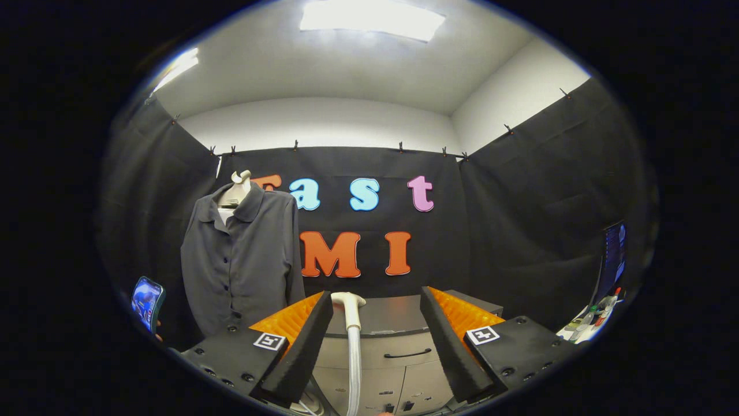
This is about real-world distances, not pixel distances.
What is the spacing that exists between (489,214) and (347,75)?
2724 millimetres

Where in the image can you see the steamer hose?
(354,361)

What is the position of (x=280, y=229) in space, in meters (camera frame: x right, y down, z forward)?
(-0.282, 0.046, 0.510)

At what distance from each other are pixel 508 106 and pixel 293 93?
3111mm

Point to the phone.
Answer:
[147,301]

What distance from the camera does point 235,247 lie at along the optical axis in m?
0.452

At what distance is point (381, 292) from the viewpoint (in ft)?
3.910

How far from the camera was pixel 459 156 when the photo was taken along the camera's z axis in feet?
5.360

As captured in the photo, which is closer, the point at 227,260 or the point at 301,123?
the point at 227,260

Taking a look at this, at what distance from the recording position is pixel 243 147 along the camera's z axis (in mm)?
1934

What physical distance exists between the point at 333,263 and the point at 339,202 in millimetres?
478

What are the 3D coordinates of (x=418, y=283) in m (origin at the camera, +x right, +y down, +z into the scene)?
(0.305, 0.554, 1.247)

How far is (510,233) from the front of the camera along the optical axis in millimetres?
1057

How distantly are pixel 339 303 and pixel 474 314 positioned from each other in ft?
1.738

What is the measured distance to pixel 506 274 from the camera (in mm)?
1004

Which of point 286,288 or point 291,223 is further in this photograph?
point 291,223

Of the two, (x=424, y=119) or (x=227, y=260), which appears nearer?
(x=227, y=260)

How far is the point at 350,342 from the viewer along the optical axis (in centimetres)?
29.6

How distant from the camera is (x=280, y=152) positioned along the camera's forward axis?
1.382 meters
